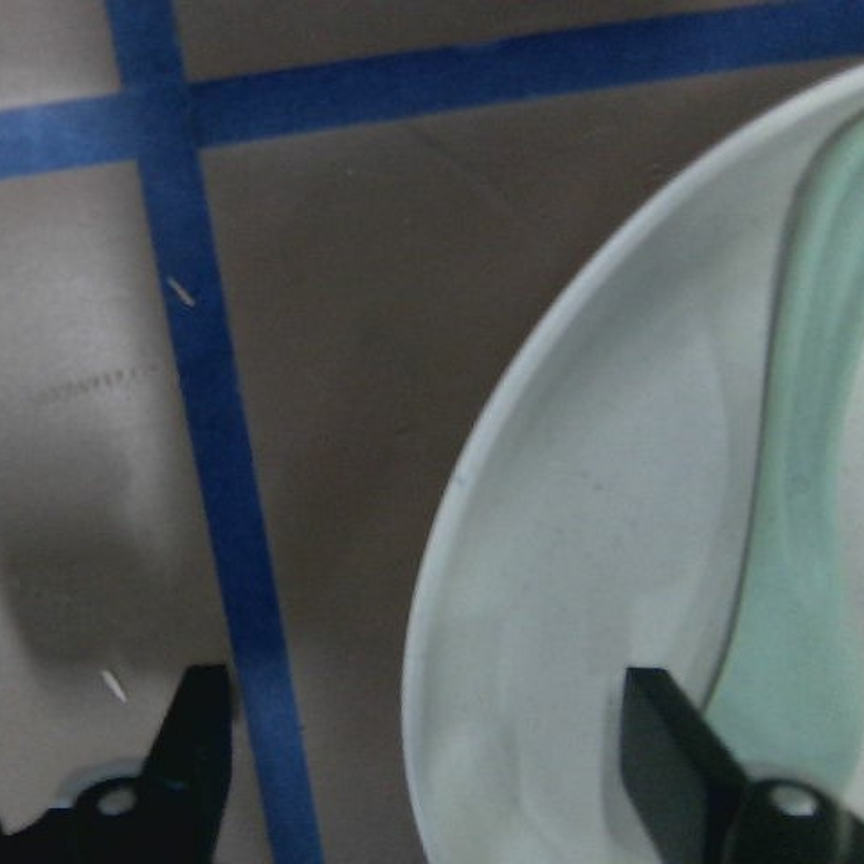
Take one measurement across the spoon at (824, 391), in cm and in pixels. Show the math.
Actual span ≈ 14.2 cm
Edge pixels: (778, 764), (859, 119)
Span in the image = sqrt((859 - 778)^2 + (764 - 119)^2) = 650 px
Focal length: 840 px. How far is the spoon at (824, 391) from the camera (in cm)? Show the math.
Distance = focal length * actual span / span in the image = 840 * 14.2 / 650 = 18.4 cm
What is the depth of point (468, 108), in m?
0.148
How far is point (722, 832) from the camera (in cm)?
10.6
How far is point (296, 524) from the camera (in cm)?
16.5
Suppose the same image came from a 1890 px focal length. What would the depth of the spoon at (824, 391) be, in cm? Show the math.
Distance = focal length * actual span / span in the image = 1890 * 14.2 / 650 = 41.3 cm
